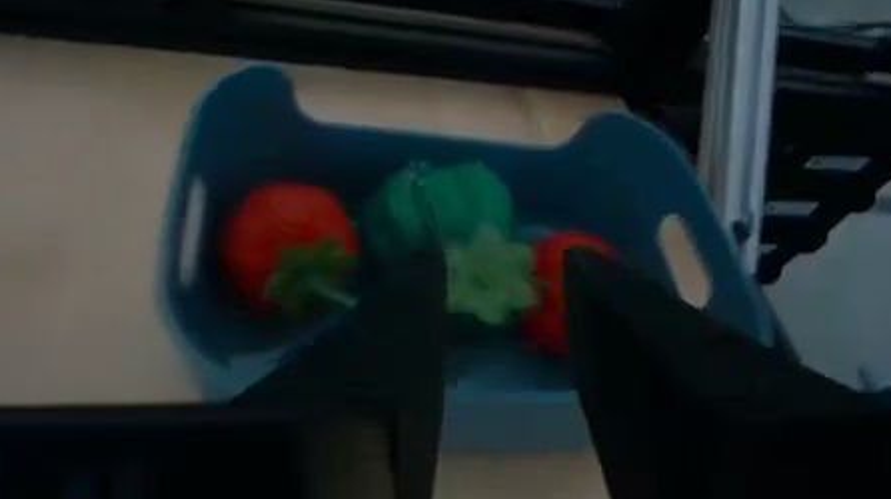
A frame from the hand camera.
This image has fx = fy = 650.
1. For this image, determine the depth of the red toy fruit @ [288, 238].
7.6 inches.
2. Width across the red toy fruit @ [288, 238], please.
1.6 inches.
